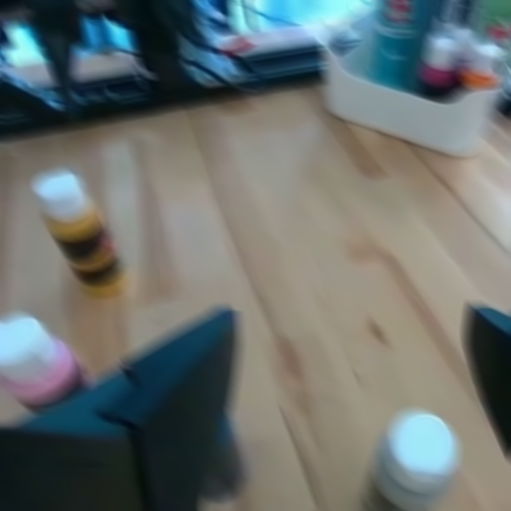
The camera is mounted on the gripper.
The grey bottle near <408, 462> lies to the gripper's right.
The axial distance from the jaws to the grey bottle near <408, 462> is 4.6 cm.
